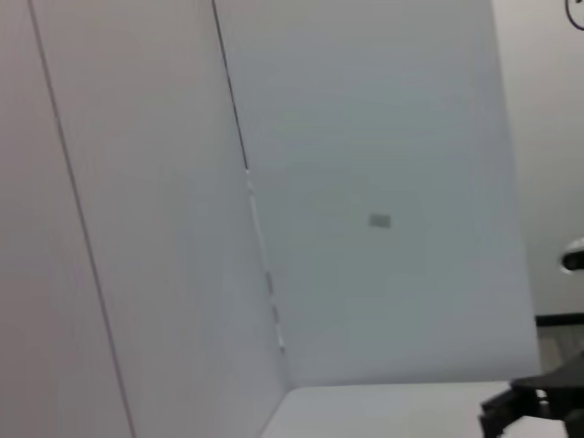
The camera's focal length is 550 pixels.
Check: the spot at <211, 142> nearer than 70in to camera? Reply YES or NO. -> YES
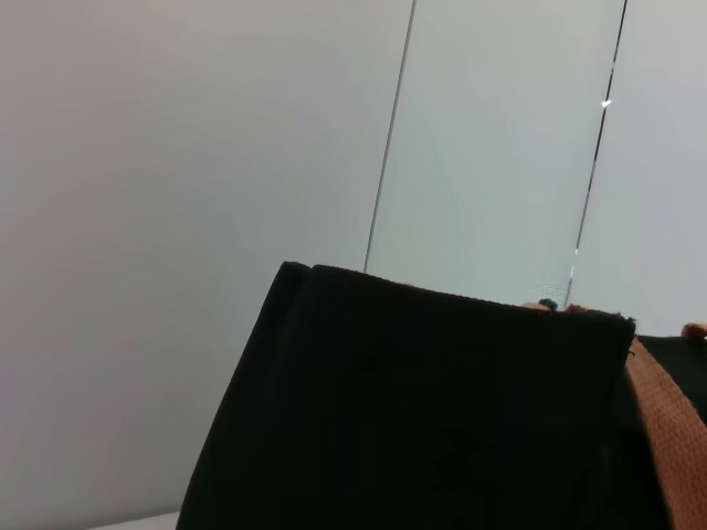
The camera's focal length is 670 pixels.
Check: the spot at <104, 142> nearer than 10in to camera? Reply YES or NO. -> NO
